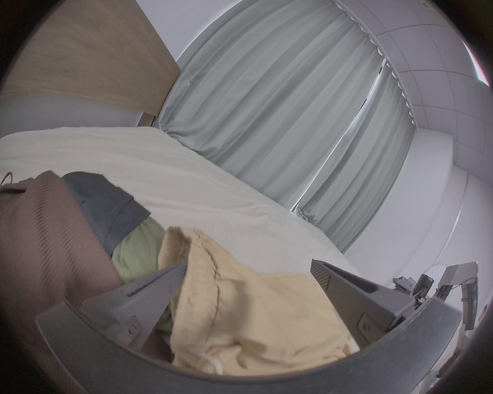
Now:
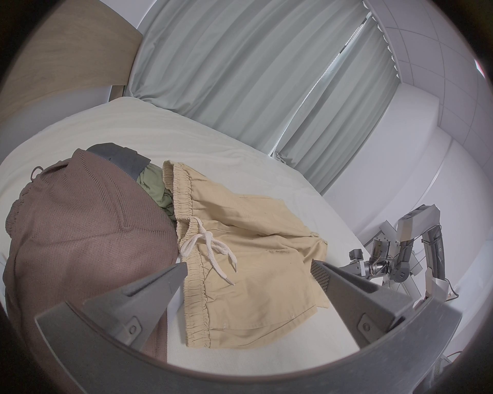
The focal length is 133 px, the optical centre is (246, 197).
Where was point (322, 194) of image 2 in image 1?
[343, 252]
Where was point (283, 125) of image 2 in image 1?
[308, 181]
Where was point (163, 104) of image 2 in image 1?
[189, 144]
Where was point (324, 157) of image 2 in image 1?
[347, 214]
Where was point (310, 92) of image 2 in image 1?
[336, 146]
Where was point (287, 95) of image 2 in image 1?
[314, 149]
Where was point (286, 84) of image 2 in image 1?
[313, 138]
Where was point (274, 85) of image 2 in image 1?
[302, 139]
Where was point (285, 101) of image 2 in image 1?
[312, 155]
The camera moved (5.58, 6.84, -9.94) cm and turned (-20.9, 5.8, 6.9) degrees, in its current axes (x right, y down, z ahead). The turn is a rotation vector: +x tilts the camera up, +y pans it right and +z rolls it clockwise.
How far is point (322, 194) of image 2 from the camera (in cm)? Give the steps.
In image 1: (343, 252)
Lens distortion: too large to triangulate
Depth by eye ≈ 208.2 cm
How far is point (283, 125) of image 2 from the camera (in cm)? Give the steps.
In image 1: (308, 181)
Lens distortion: too large to triangulate
Depth by eye ≈ 119.5 cm
